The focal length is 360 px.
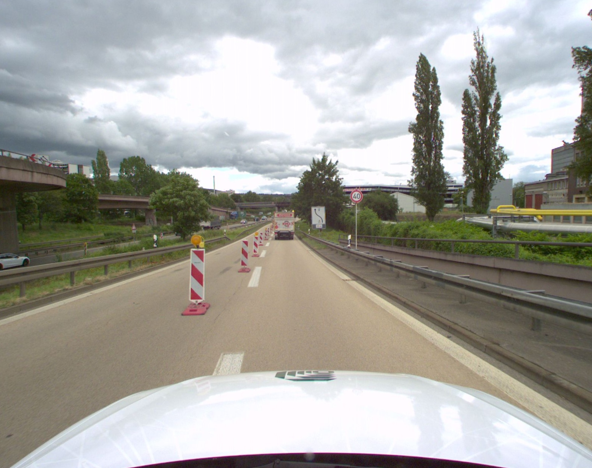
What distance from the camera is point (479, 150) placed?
197 feet

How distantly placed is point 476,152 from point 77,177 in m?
74.6

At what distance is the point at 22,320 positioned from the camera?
685cm

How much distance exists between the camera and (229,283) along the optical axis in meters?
11.3

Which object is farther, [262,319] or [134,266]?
[134,266]

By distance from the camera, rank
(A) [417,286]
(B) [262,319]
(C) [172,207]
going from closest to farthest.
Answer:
(B) [262,319] < (A) [417,286] < (C) [172,207]

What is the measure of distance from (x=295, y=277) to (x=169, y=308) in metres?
5.69

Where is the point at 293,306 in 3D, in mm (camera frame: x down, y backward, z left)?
(1536, -7779, 51)

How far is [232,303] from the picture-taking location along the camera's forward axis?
813 cm

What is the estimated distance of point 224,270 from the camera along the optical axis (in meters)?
15.1

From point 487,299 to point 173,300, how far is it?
665cm

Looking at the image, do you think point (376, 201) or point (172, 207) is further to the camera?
point (376, 201)

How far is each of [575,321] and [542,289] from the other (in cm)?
259

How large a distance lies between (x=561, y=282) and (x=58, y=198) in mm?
77519

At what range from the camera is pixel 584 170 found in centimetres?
4096

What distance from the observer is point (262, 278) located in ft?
41.1

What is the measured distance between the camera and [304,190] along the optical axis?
205 ft

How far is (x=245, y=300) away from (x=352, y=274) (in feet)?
18.8

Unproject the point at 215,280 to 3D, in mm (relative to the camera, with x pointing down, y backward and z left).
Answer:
(1529, -12023, 2671)

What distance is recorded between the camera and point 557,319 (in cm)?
416

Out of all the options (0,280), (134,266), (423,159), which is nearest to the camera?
(134,266)

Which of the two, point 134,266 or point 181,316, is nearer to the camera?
point 181,316

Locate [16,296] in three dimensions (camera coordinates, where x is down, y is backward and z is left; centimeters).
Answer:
(290, -1706, 1310)
